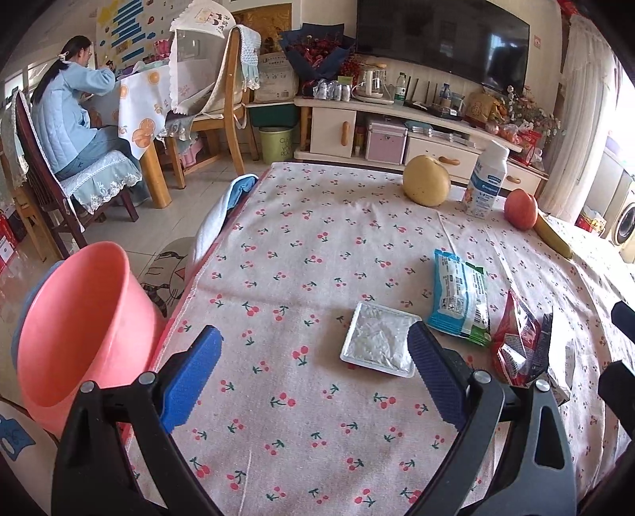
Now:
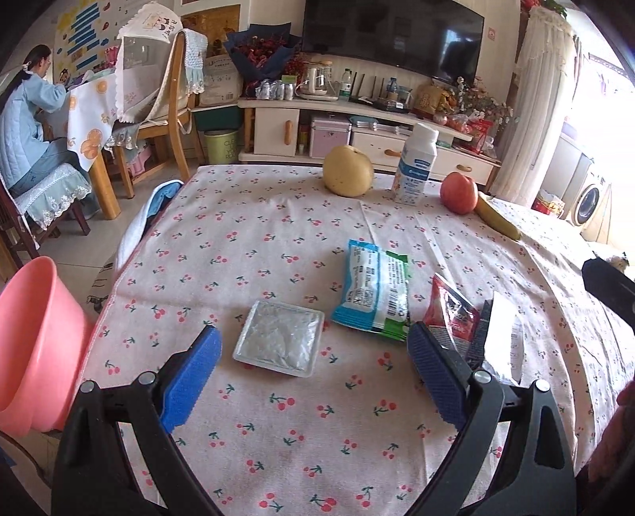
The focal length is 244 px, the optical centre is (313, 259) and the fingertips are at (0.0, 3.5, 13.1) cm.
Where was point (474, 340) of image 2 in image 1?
[537, 349]
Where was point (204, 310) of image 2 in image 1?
[303, 309]
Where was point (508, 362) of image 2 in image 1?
[563, 370]
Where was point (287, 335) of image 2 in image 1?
[391, 338]
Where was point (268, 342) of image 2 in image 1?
[374, 343]
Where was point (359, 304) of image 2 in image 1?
[452, 311]
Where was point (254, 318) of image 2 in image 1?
[358, 320]
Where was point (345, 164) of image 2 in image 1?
[426, 174]
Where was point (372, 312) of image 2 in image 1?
[462, 319]
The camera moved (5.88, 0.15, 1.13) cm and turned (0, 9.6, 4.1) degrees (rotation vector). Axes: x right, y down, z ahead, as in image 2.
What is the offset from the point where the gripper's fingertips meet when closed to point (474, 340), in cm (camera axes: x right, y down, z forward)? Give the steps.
In image 1: (537, 349)
Lens distortion: too large to triangulate
Depth by eye ≈ 18.9 cm
Right of the camera ≈ 15.6 cm
Down from the camera ≈ 7.9 cm
From the fingertips = (right, down, depth) - fingertips = (15.6, 7.9, 18.9) - (0.0, 3.5, 13.1) = (15.6, 4.4, 5.8) cm
Between the fingers? no
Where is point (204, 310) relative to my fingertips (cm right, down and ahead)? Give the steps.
In image 1: (303, 309)
Lens distortion: too large to triangulate
Depth by eye ≈ 20.6 cm
Right of the camera ≈ -10.1 cm
Down from the camera ≈ 4.7 cm
From the fingertips = (right, down, depth) - fingertips = (-10.1, 4.7, 20.6) - (0.0, 3.5, 13.1) = (-10.1, 1.2, 7.5) cm
Between the fingers? no
